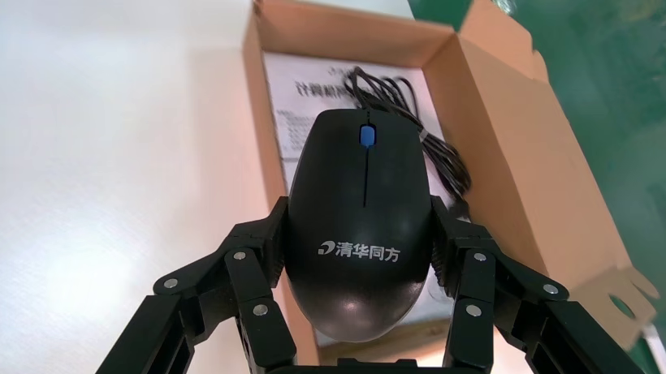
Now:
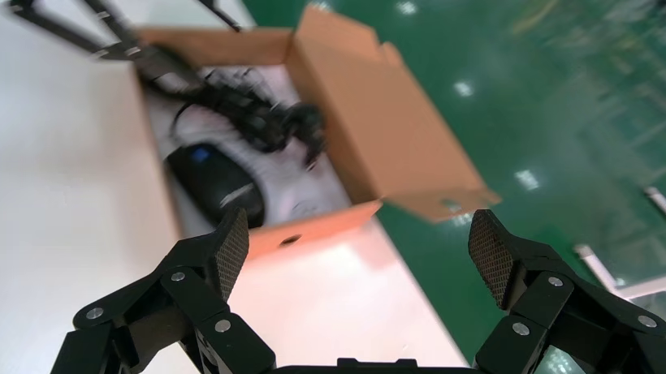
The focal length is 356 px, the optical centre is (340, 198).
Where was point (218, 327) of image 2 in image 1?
on the gripper
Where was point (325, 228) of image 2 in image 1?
hidden
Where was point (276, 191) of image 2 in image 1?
hidden
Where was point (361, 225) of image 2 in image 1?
hidden
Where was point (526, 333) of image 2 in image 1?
on the gripper
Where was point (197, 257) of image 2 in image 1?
on the gripper
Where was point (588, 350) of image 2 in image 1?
on the gripper
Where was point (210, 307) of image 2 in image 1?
on the gripper
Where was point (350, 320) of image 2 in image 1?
out of view
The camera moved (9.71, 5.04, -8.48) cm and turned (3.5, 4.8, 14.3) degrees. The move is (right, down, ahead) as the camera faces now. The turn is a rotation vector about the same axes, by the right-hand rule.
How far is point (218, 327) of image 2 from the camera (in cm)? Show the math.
In image 1: it moves with the camera, so can't triangulate
Depth ≈ 8.0 cm
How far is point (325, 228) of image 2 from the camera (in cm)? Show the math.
In image 1: hidden, so can't triangulate
Depth ≈ 32.6 cm
